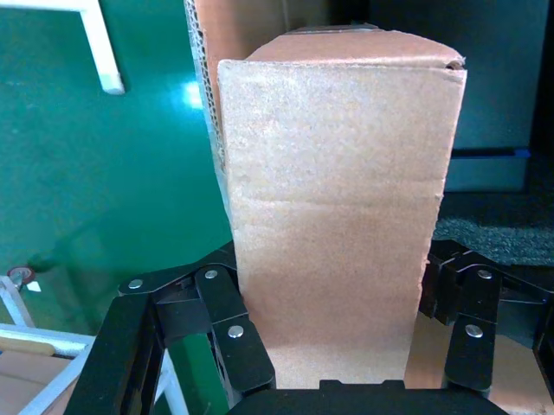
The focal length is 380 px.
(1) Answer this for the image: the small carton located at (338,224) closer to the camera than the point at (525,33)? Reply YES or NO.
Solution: YES.
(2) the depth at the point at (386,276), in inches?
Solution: 4.3 in.
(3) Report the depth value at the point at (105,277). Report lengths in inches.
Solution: 64.2 in.
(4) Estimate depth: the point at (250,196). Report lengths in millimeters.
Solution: 103 mm.
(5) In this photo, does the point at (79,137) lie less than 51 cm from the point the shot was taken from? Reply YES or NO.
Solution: NO.
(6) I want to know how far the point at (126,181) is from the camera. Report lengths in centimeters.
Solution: 131.2 cm.
